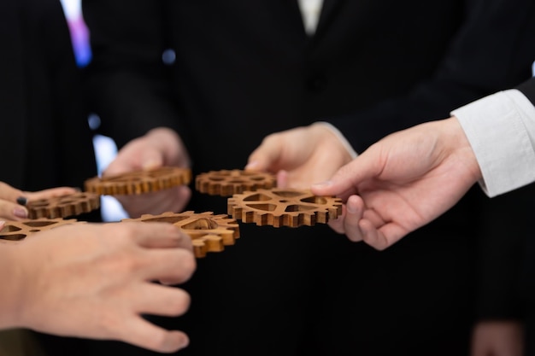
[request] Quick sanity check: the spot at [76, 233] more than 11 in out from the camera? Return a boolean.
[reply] true
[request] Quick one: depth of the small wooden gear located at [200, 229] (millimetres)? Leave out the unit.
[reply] 639
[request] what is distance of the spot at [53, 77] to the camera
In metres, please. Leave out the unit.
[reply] 0.806
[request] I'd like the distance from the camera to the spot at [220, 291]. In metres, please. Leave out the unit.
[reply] 0.898
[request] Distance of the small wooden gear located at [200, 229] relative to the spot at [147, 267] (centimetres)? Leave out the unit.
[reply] 11.6
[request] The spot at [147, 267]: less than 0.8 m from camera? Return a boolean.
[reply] true
